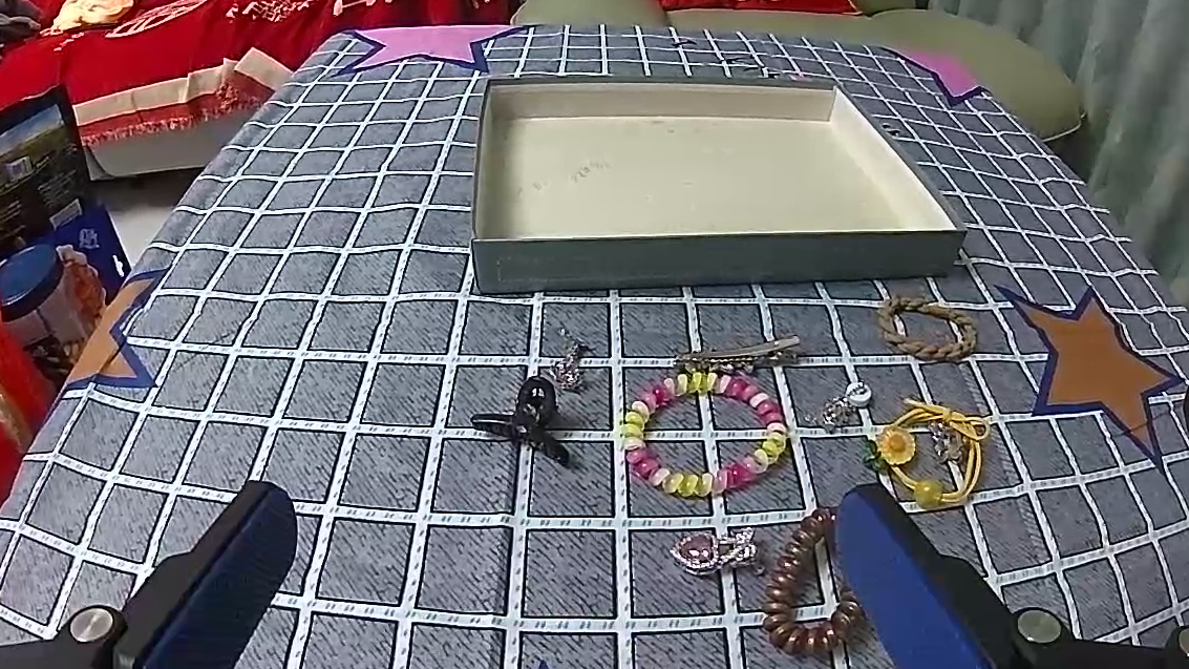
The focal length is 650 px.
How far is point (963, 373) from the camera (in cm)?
29.6
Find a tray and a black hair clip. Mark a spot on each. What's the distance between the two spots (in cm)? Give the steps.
Tray: at (617, 182), depth ≈ 41.8 cm
Black hair clip: at (535, 404), depth ≈ 27.7 cm
Gap across the image ≈ 13.1 cm
Depth gap = 41.8 - 27.7 = 14.1 cm
Straight-line distance = √(gap across the image² + depth gap²) = √(13.1² + 14.1²) = 19.2 cm
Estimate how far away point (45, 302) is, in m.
0.443
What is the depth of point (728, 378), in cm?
28.8
